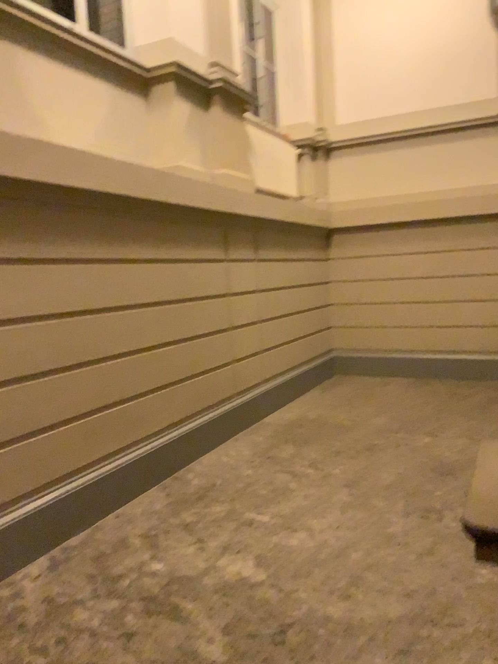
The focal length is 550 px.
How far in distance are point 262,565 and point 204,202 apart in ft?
9.13

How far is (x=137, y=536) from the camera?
3.05 metres

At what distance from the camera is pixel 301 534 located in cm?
298

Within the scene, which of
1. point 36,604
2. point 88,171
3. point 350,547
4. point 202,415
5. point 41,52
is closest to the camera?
point 36,604

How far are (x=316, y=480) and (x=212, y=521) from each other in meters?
0.86

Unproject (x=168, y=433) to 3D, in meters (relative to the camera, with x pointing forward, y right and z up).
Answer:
(4.11, -0.59, -0.81)

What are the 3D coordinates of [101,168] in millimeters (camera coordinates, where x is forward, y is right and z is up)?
(3338, -889, 946)

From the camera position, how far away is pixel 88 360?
10.9ft

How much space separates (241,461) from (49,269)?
2055mm

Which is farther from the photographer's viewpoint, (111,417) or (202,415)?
(202,415)

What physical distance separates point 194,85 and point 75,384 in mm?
2786

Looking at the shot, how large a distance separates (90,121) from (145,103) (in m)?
0.61

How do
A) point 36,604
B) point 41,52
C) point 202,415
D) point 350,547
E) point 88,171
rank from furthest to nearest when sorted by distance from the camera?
point 202,415
point 41,52
point 88,171
point 350,547
point 36,604

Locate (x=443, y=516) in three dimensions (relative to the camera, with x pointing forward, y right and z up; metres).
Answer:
(3.08, 1.09, -1.07)

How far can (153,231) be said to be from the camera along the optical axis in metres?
3.94

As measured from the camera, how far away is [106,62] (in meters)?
4.00

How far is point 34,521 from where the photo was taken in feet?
9.41

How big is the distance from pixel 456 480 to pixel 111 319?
2449 millimetres

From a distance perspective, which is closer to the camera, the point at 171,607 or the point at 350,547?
the point at 171,607

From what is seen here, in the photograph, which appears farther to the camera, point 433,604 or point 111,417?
point 111,417

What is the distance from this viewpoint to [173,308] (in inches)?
165

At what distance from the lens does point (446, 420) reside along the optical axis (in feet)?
15.8

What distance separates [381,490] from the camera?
3488 millimetres
